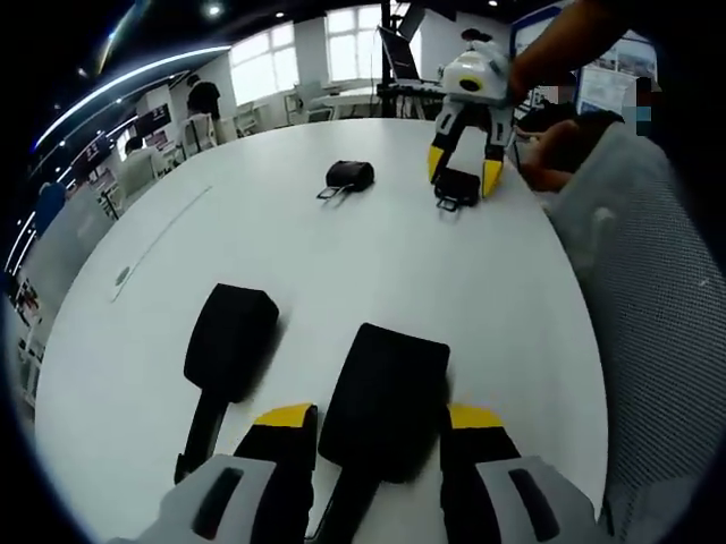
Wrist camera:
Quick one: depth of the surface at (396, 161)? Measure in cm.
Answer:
Close to 33.2 cm.
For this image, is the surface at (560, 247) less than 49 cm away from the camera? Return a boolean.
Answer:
true
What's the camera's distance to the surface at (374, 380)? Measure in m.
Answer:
The camera is 0.104 m from the surface at (374, 380).
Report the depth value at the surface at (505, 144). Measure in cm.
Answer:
I'd say 21.5 cm.
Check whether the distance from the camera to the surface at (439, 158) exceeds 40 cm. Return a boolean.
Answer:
false
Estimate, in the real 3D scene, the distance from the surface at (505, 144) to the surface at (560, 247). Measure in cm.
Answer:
About 13.7 cm, straight-line.
